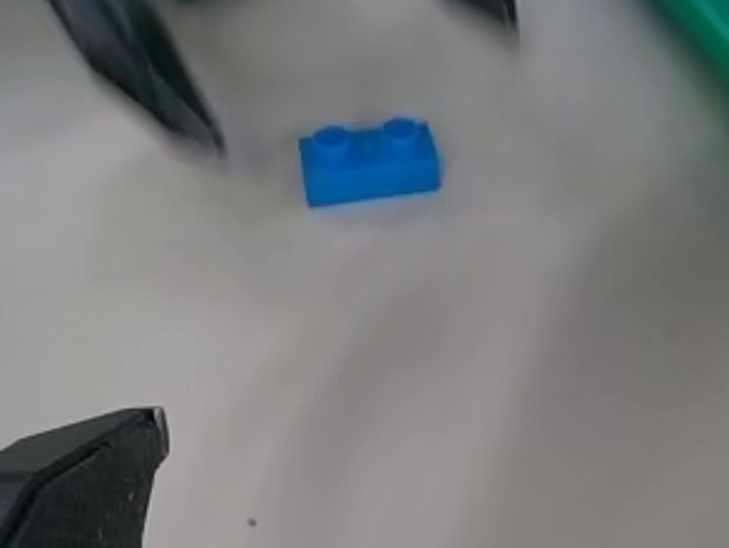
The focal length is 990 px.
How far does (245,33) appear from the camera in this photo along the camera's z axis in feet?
0.923

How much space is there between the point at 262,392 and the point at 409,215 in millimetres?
58

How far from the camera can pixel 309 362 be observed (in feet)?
0.691

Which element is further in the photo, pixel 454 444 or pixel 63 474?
pixel 454 444

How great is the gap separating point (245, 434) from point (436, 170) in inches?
3.10

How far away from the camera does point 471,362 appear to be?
0.688 feet

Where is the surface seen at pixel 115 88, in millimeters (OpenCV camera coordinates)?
(-54, -40, 226)

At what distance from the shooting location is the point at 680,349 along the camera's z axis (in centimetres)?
20.6

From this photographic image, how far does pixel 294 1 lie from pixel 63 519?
235mm

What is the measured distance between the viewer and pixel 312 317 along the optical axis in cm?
21.8

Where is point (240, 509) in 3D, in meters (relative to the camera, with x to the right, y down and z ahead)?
(-0.024, 0.045, 0.189)

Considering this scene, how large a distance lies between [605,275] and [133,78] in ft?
0.368

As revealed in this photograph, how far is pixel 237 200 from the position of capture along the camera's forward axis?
0.240 meters

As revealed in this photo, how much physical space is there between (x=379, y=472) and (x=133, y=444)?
0.104 m

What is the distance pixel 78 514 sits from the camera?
8.0cm

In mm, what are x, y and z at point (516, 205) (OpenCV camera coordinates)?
(37, -16, 237)

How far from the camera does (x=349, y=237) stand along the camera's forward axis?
232mm

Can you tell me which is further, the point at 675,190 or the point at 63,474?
the point at 675,190

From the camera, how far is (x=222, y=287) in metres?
0.223

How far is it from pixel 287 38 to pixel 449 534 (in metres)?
0.154
